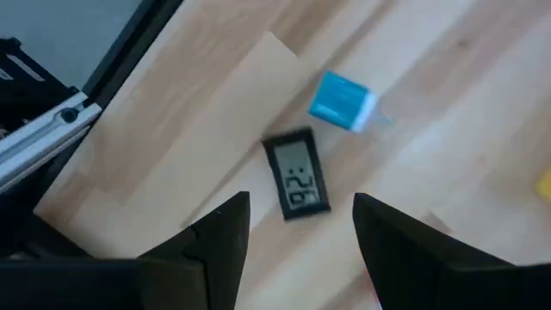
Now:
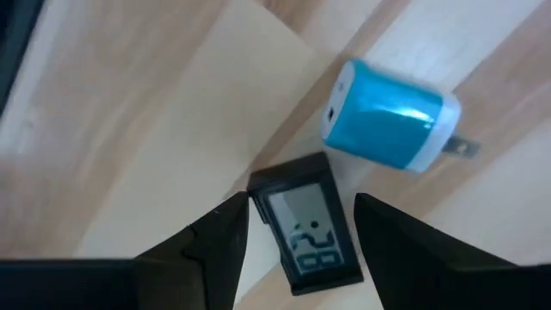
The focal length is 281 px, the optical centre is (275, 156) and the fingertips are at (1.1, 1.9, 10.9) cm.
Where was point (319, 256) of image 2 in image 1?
[303, 193]
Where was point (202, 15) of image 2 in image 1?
[246, 44]
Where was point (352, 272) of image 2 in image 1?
[324, 207]
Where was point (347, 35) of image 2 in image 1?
[325, 59]
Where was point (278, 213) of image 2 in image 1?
[279, 161]
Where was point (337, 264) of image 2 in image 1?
[314, 200]
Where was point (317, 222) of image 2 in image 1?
[303, 169]
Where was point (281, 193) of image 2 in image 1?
[282, 146]
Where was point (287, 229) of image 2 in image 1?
[284, 173]
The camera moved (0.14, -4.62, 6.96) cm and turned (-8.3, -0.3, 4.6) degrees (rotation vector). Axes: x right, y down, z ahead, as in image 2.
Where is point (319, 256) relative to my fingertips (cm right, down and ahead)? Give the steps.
Match in image 1: (303, 193)
Lens distortion: small
With the camera's turn undone = (303, 193) rotated by (8.3, 0.3, -4.6) degrees = (305, 150)
Disparity in y = 150 - 256 = -106 px
Pixels from centre = 150 - 156 = -6 px
Depth = (focal length × move down - pixels from centre × move ahead) / disparity = (281 × (-4.62) - (-6) × 6.96) / (-106) = (-1298.22 - (-41.76)) / (-106) = -1256.46 / (-106) = 11.9 cm
Right of the camera = (x - centre x) × depth / focal length = (319 - 275) × 11.9 / 281 = 1.9 cm
Down from the camera = (y - centre y) × depth / focal length = (256 - 156) × 11.9 / 281 = 4.2 cm
Offset = (right, down, depth) - fingertips = (1.9, 4.2, 11.9) - (1.1, 1.9, 10.9) = (0.8, 2.3, 1.0) cm
Would closing now pinch that exact spot? no
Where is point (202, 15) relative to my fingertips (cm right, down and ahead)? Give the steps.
Match in image 1: (246, 44)
Lens distortion: small
With the camera's turn undone = (246, 44) rotated by (8.3, 0.3, -4.6) degrees = (234, -3)
Disparity in x = 234 - 202 = 32 px
Pixels from centre = 234 - 275 = -41 px
Depth = (focal length × move right - pixels from centre × move ahead) / disparity = (281 × 0.14 - (-41) × 6.96) / 32 = (39.34 - (-285.36)) / 32 = 324.7 / 32 = 10.1 cm
Right of the camera = (x - centre x) × depth / focal length = (202 - 275) × 10.1 / 281 = -2.6 cm
Down from the camera = (y - centre y) × depth / focal length = (15 - 156) × 10.1 / 281 = -5.1 cm
Offset = (right, down, depth) - fingertips = (-2.6, -5.1, 10.1) - (1.1, 1.9, 10.9) = (-3.7, -7.0, -0.8) cm
Would closing now pinch that exact spot? no
